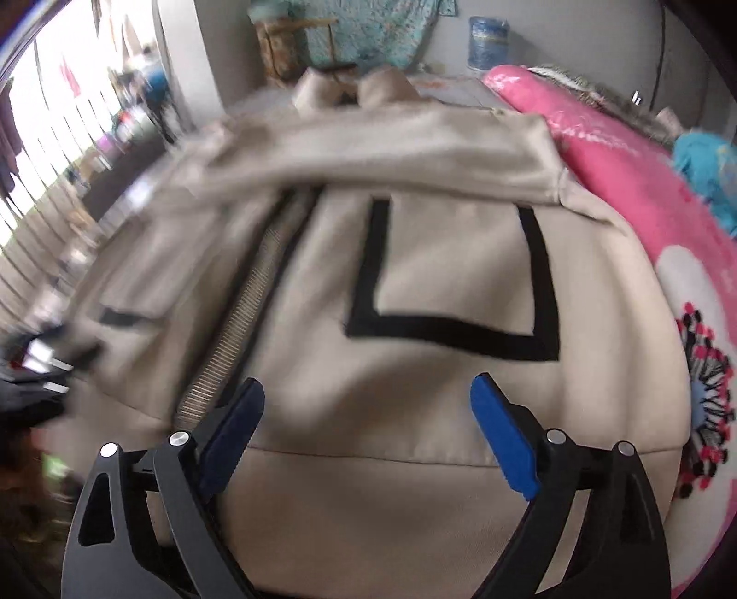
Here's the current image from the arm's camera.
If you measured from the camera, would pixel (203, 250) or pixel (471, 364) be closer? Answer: pixel (471, 364)
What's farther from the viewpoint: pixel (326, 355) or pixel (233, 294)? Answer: pixel (233, 294)
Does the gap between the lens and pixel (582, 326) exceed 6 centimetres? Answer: yes
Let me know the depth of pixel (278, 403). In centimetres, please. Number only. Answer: 11.5
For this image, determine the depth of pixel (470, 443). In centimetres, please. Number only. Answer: 10.1
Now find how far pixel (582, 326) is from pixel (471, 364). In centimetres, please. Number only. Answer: 6.8
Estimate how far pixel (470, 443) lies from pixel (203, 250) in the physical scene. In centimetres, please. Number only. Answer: 20.0
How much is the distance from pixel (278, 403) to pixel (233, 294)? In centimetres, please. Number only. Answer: 7.7
